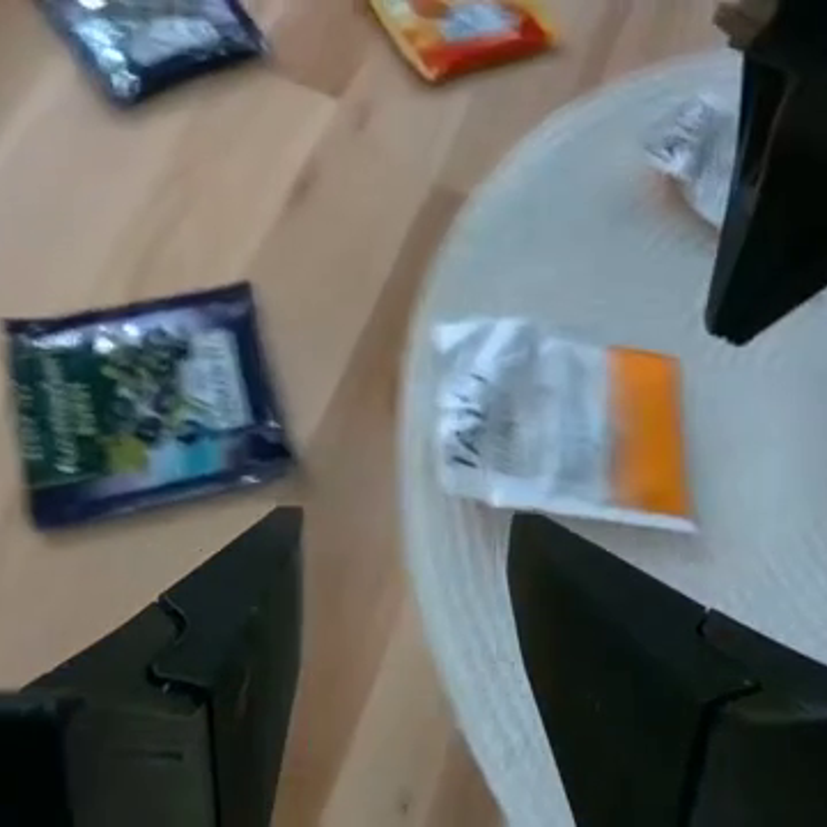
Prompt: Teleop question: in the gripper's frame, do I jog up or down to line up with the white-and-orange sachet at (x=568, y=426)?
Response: down

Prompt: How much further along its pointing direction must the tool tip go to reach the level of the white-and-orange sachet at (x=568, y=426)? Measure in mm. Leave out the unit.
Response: 122

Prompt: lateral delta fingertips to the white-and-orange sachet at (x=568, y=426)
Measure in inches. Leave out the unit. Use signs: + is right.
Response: +2.2

